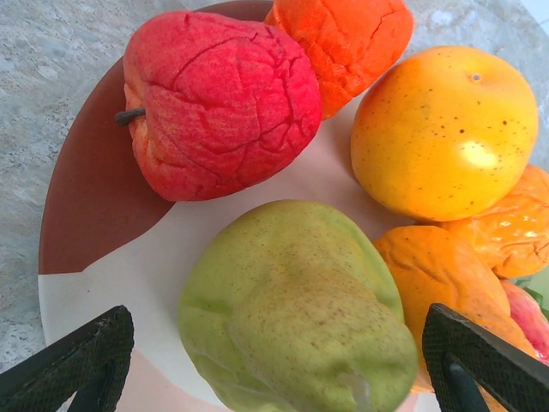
is the wrinkled green fruit at pixel column 292, row 326 left or right of the wrinkled orange fruit at pixel column 508, row 235 in this picture? -> Left.
Which way should the gripper move sideways to get away from the big speckled yellow fruit at pixel column 444, row 129, left or right? -> Left.
which way from the cracked red fruit at pixel column 224, row 111 are the jaws in the image, right or left? -> Right.
